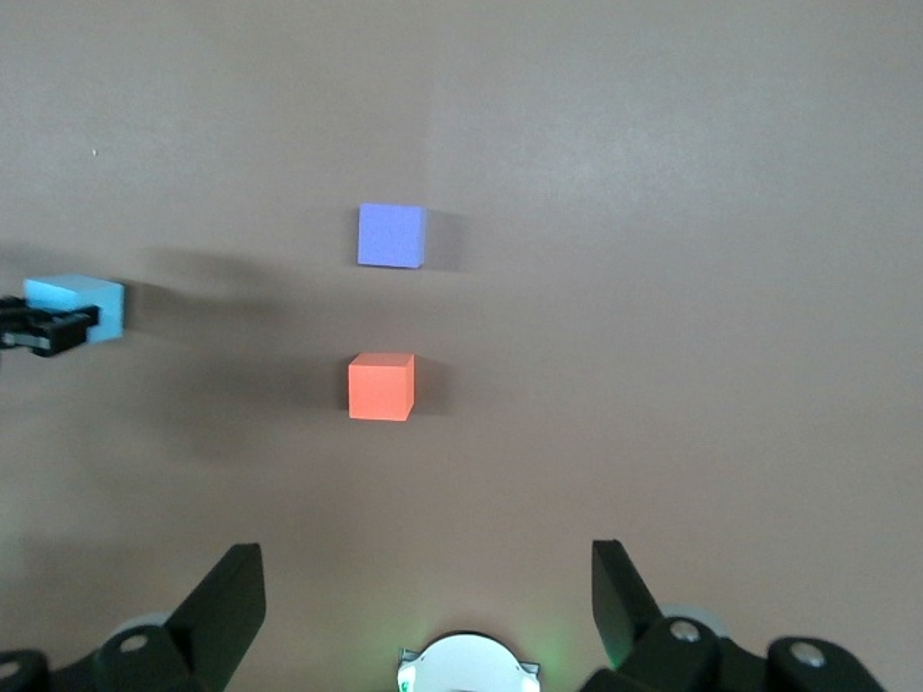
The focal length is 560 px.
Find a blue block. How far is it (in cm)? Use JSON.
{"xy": [392, 231], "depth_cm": 55.8}
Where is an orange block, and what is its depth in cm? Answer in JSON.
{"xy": [380, 375], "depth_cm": 59.1}
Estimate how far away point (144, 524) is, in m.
0.73
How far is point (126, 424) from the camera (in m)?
0.69
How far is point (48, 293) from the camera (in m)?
0.56
